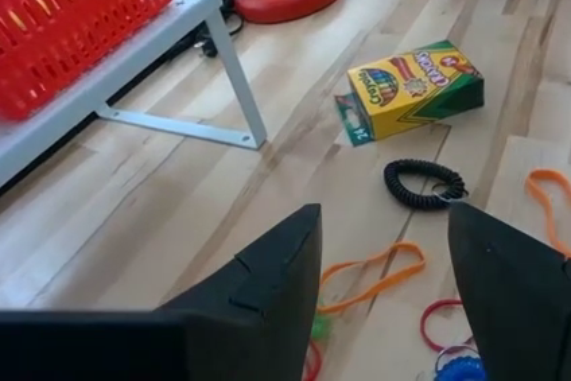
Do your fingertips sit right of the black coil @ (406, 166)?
no
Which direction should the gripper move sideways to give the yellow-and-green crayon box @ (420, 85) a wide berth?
left
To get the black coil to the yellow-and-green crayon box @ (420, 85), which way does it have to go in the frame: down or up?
up
